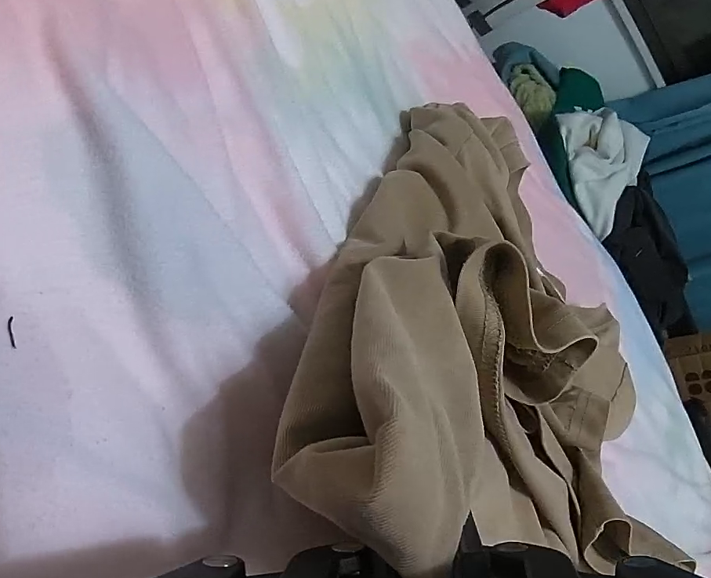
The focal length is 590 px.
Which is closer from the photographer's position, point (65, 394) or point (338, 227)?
point (65, 394)

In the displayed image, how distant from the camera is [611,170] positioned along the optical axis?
1224 millimetres

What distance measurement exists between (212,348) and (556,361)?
0.502ft

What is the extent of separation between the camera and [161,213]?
17.8 centimetres

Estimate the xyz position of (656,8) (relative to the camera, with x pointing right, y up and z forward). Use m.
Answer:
(0.871, 0.906, 1.483)

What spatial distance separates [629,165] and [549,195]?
87.8cm

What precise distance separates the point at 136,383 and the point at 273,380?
50mm

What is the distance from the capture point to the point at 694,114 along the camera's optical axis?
1430 millimetres

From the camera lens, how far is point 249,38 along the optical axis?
0.255 m

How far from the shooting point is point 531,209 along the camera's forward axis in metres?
0.512

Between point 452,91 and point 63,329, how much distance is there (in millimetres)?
386

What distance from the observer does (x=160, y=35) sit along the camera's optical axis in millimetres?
204

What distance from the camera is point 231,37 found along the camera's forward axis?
0.797 ft

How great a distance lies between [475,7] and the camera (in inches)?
44.33

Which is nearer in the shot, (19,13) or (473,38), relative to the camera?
(19,13)

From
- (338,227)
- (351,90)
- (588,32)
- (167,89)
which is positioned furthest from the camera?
(588,32)

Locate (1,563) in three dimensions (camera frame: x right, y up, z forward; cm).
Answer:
(-8.0, -5.5, 10.1)

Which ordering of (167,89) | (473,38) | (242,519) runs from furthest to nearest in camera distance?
(473,38)
(167,89)
(242,519)

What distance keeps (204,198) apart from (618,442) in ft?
1.504

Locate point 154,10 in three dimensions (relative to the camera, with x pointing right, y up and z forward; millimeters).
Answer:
(-81, 112, 205)

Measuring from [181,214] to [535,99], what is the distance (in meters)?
1.323

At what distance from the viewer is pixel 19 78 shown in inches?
5.71

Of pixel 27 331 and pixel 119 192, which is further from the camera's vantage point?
pixel 119 192
